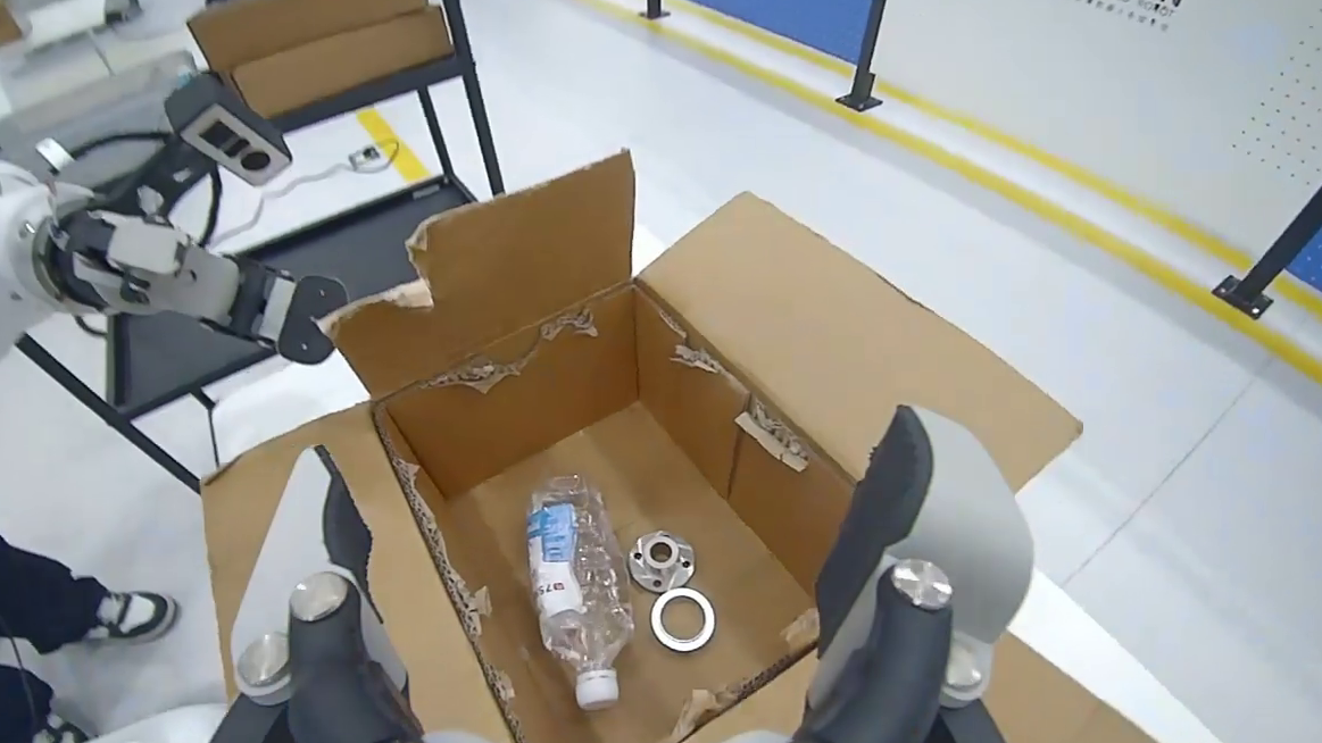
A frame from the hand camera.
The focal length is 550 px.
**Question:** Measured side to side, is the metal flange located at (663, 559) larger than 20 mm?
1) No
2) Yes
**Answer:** 2

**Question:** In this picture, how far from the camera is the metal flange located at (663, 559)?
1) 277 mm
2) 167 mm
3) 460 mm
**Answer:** 3

